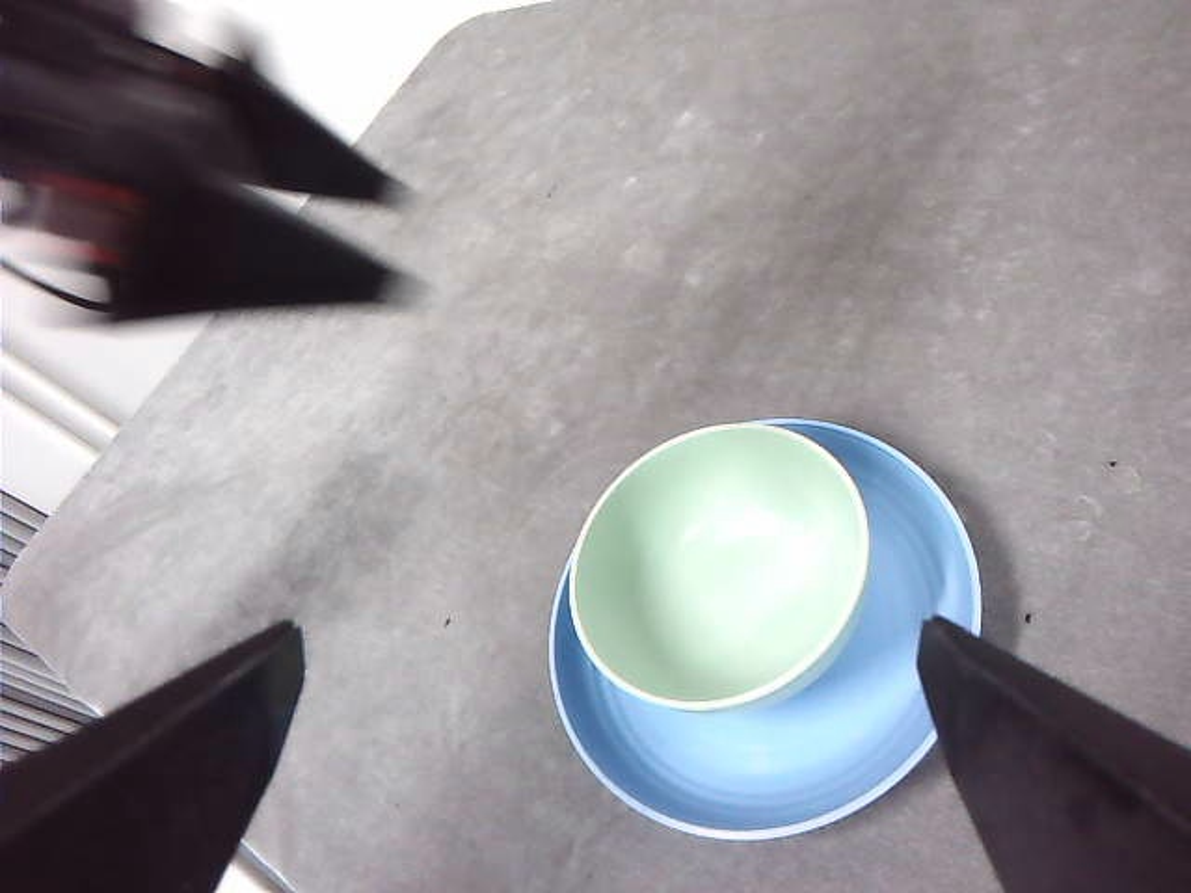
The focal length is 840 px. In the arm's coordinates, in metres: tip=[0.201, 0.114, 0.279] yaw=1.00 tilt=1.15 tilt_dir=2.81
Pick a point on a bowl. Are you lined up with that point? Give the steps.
Bowl: at (717, 568)
Going straight down, the gripper lands: below the image
Error right in the image ≈ -0.066 m
Error up in the image ≈ 0.171 m
Image right, in the arm's axes = (cos(yaw), sin(yaw)) = (cos(1.00), sin(1.00)) = (0.540, 0.841)
Image up, in the arm's axes = (-sin(yaw), cos(yaw)) = (-0.841, 0.540)
Move = error right × image right + error up × image up = -0.066 × (0.540, 0.841) + 0.171 × (-0.841, 0.540) = (-0.179, 0.037) m
Target = tip + move = (0.201, 0.114) + (-0.179, 0.037) = (0.022, 0.151) m
Distance to move = √((-0.179)² + 0.037²) = 0.183 m
Lined up (within 0.02 m)? 0.183 ≥ 0.02, so no
